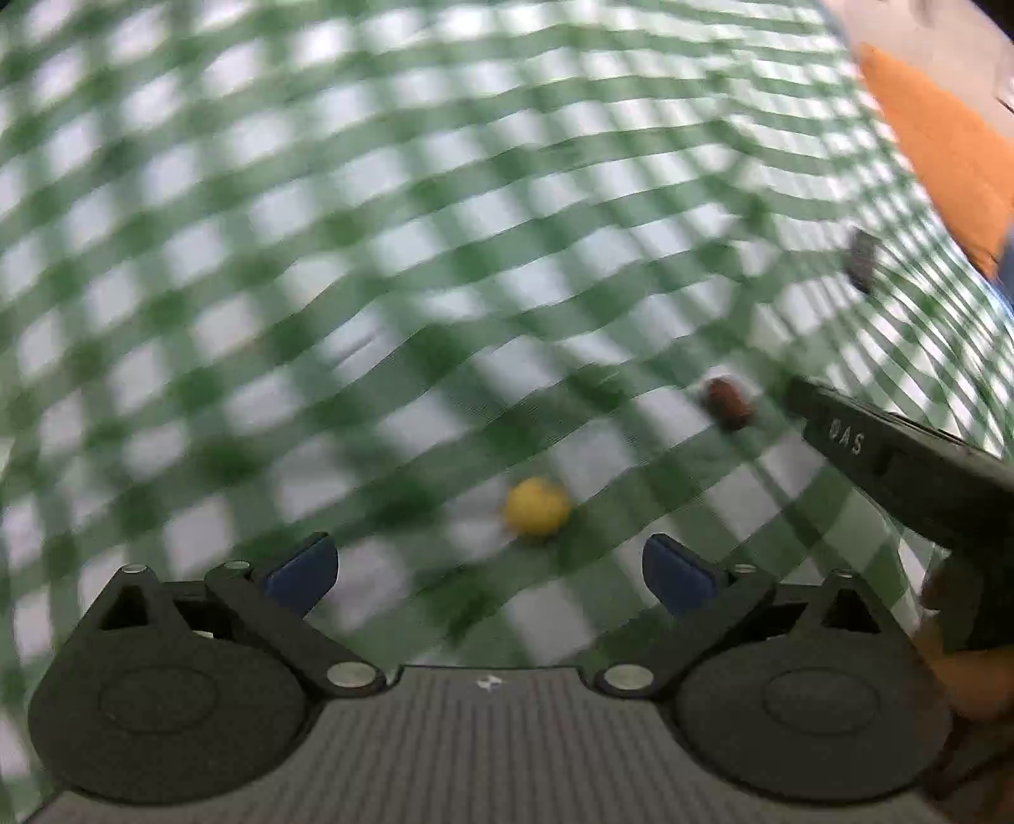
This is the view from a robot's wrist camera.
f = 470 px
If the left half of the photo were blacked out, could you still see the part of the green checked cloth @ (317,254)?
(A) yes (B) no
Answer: (B) no
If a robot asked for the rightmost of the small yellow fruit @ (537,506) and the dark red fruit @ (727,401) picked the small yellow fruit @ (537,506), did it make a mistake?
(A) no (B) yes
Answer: (B) yes
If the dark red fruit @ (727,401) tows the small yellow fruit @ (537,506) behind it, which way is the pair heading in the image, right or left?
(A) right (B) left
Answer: (A) right
